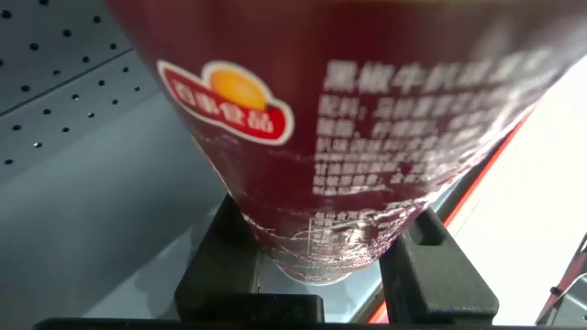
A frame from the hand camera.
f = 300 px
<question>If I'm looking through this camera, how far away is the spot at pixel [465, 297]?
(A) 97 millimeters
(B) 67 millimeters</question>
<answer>B</answer>
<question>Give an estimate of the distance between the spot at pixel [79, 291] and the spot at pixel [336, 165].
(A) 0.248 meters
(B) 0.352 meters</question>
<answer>A</answer>
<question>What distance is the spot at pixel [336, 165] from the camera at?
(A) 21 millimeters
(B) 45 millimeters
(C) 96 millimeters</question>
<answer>B</answer>
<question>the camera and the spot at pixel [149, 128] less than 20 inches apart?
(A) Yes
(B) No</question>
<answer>A</answer>
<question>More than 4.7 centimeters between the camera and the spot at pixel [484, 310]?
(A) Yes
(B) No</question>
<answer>A</answer>
